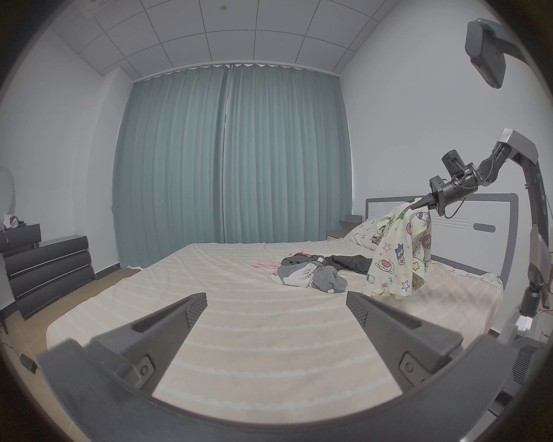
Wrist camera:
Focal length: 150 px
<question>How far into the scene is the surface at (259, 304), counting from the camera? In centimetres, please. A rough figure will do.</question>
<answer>About 52 cm</answer>
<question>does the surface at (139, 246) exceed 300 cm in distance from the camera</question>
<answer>No</answer>
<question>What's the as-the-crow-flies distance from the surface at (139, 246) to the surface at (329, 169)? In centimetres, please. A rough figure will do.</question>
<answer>About 273 cm</answer>
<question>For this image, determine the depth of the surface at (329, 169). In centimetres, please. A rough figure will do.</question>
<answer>About 183 cm</answer>
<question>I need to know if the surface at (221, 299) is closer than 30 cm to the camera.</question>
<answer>No</answer>
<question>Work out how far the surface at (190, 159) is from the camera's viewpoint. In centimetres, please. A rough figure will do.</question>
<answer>About 155 cm</answer>
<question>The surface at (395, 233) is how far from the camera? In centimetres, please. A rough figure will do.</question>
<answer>About 35 cm</answer>
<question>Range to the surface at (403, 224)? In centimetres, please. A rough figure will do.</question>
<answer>About 33 cm</answer>
